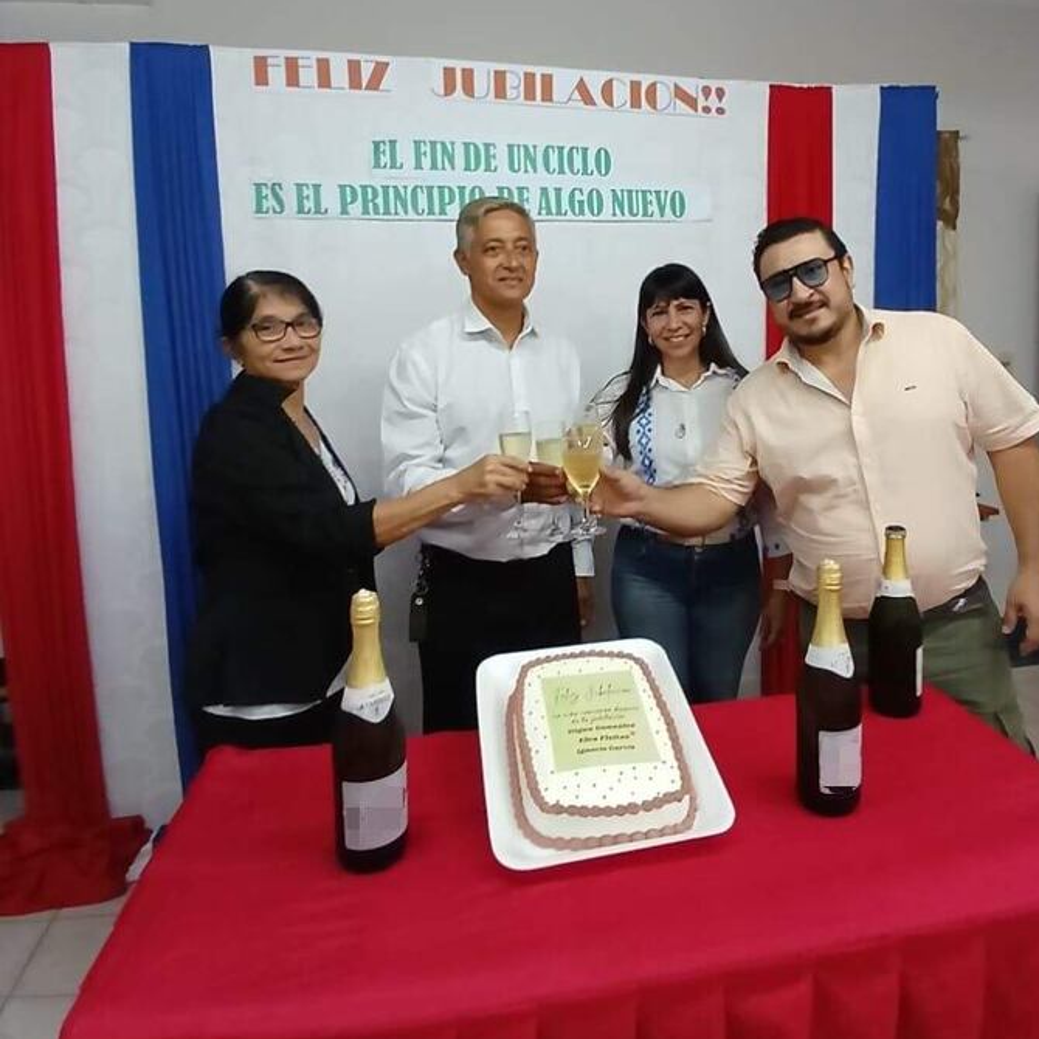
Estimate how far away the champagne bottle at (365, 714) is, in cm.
100.1
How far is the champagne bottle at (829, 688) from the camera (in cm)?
109.4
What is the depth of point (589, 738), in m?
1.043
